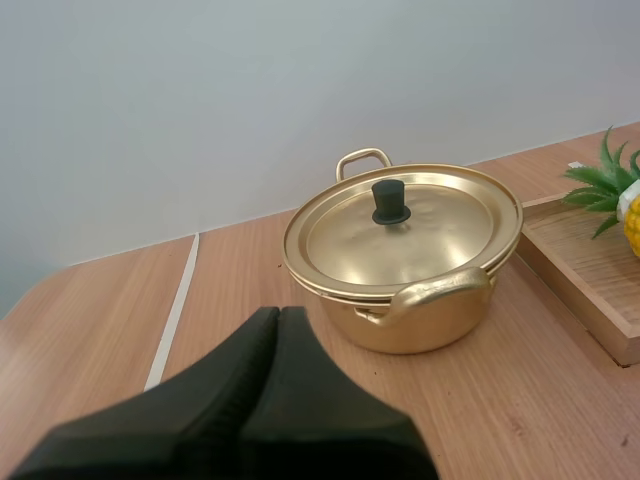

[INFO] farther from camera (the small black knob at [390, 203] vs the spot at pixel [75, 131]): the spot at pixel [75, 131]
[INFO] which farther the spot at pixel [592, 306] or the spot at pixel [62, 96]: the spot at pixel [62, 96]
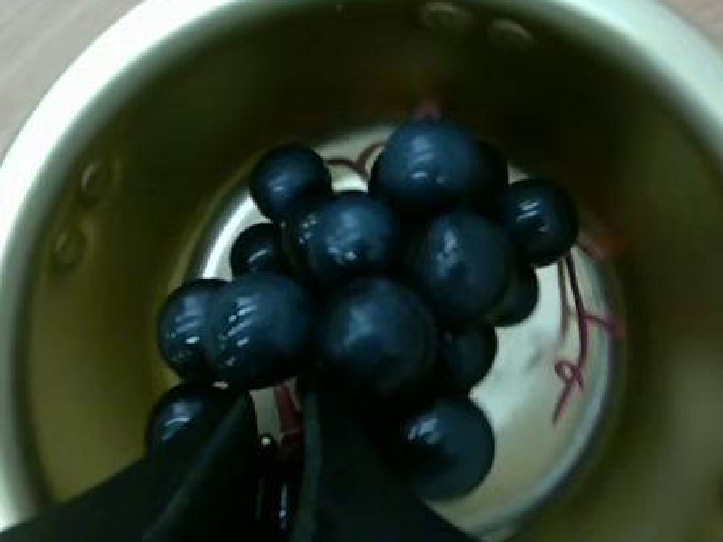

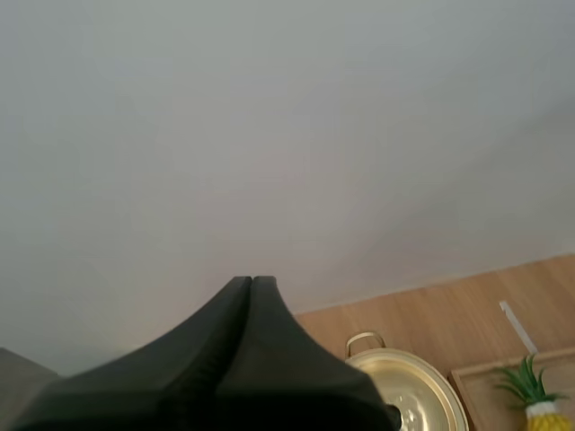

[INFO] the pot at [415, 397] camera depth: 0.43 metres
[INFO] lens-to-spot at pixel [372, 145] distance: 0.37 metres
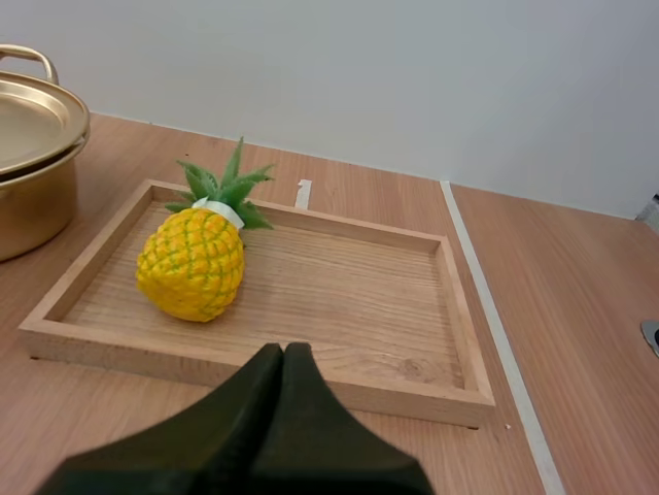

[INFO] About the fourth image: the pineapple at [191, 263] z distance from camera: 0.21 metres
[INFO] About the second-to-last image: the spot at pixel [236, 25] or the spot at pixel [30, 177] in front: the spot at pixel [236, 25]
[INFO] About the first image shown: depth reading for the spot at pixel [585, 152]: 0.45 metres
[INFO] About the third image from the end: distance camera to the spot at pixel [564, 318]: 0.17 metres
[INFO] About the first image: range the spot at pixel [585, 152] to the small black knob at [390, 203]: 0.33 metres
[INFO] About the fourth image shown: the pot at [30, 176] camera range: 0.23 metres
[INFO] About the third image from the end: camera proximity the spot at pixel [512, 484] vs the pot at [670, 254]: the pot at [670, 254]
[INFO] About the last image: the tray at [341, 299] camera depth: 0.29 metres
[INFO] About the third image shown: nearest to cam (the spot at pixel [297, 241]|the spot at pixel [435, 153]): the spot at pixel [435, 153]
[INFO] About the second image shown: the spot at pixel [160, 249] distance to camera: 0.17 metres
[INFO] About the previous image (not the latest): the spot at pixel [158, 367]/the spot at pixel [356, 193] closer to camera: the spot at pixel [158, 367]
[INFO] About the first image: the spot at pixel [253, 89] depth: 0.42 metres
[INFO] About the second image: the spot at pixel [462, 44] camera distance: 0.13 metres
